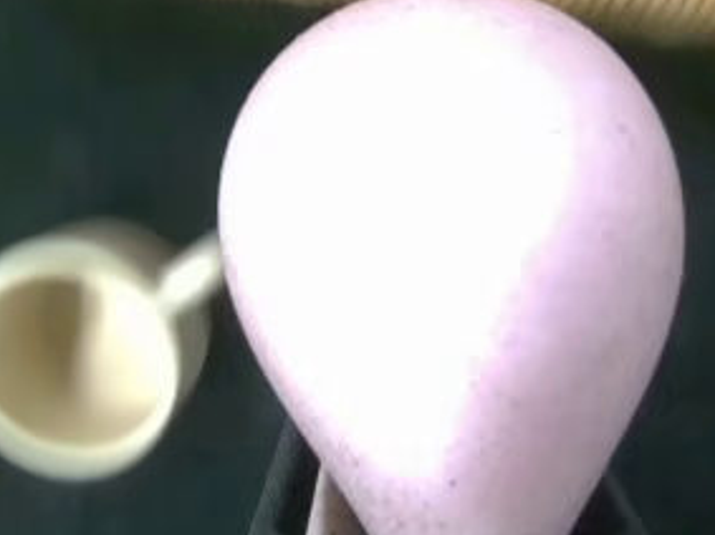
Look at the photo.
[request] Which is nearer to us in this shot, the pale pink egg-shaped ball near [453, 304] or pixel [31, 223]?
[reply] pale pink egg-shaped ball near [453, 304]
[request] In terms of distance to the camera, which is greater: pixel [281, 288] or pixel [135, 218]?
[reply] pixel [135, 218]
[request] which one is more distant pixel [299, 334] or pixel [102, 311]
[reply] pixel [102, 311]
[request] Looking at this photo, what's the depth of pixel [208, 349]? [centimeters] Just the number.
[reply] 22.9
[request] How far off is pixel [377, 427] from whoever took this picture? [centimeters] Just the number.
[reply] 7.5
